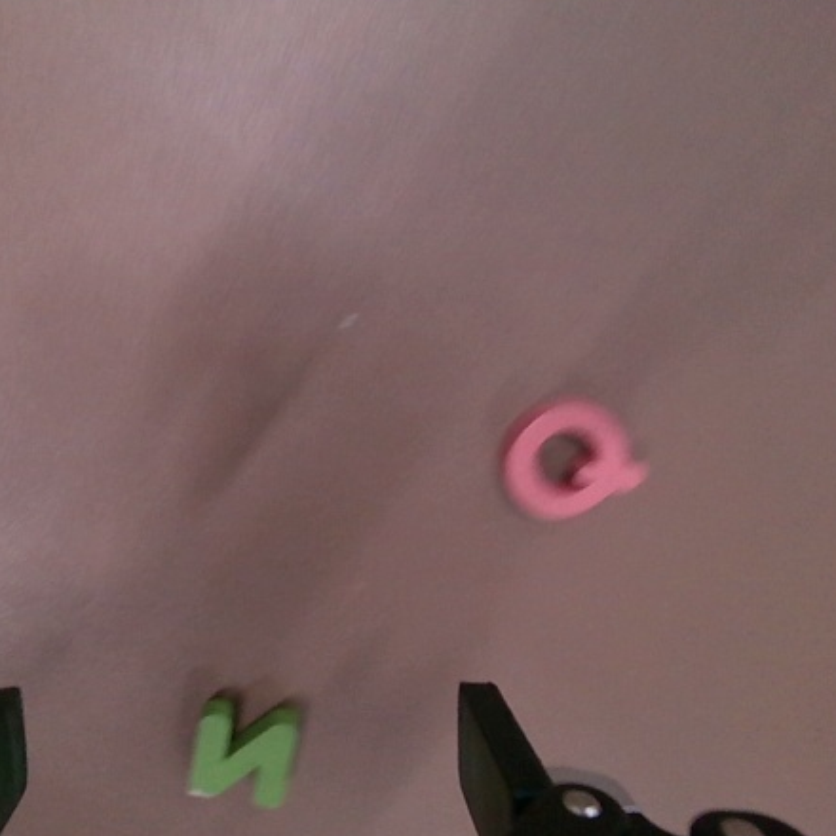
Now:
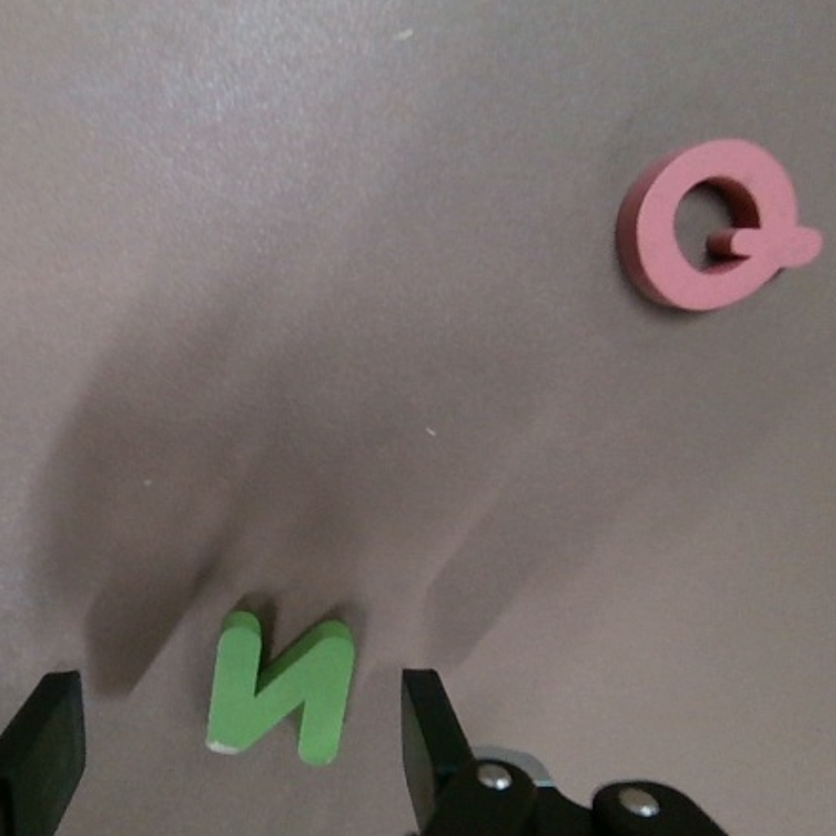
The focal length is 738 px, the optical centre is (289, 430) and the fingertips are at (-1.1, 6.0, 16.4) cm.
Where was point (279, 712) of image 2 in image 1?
[242, 771]
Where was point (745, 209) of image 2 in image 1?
[590, 451]
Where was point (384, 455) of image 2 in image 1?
[327, 597]
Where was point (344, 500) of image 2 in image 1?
[296, 627]
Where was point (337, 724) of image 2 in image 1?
[282, 783]
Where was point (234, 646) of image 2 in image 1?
[213, 726]
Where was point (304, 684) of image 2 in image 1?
[261, 753]
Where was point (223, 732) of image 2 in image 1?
[201, 783]
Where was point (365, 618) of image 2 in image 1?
[307, 709]
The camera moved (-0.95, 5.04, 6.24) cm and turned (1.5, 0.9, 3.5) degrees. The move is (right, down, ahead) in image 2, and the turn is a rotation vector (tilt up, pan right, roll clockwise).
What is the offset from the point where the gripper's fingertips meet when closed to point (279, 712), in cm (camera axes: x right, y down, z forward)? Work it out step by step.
In image 1: (242, 771)
Lens distortion: small
Corrected for the turn = (242, 771) rotated by (-1.5, -0.9, -3.5) degrees = (251, 798)
Disparity in y = 798 - 712 = 86 px
Pixels from centre = 798 - 430 = 368 px
Depth = (focal length * move down - pixels from centre * move ahead) / disparity = (738 * 5.04 - 368 * 6.24) / 86 = (3719.52 - 2296.32) / 86 = 1423.2 / 86 = 16.5 cm
Right of the camera = (x - centre x) * depth / focal length = (279 - 289) * 16.5 / 738 = -0.2 cm
Down from the camera = (y - centre y) * depth / focal length = (712 - 430) * 16.5 / 738 = 6.3 cm
Offset = (right, down, depth) - fingertips = (-0.2, 6.3, 16.5) - (-1.1, 6.0, 16.4) = (0.9, 0.3, 0.1) cm
Between the fingers? yes
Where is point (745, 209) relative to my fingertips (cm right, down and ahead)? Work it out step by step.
In image 1: (590, 451)
Lens distortion: small
Corrected for the turn = (590, 451) rotated by (-1.5, -0.9, -3.5) degrees = (578, 452)
Disparity in y = 452 - 209 = 243 px
Pixels from centre = 452 - 430 = 22 px
Depth = (focal length * move down - pixels from centre * move ahead) / disparity = (738 * 5.04 - 22 * 6.24) / 243 = (3719.52 - 137.28) / 243 = 3582.24 / 243 = 14.7 cm
Right of the camera ≈ 9.2 cm
Down from the camera ≈ -4.5 cm
Offset = (right, down, depth) - fingertips = (9.2, -4.5, 14.7) - (-1.1, 6.0, 16.4) = (10.3, -10.5, -1.7) cm
Between the fingers? no
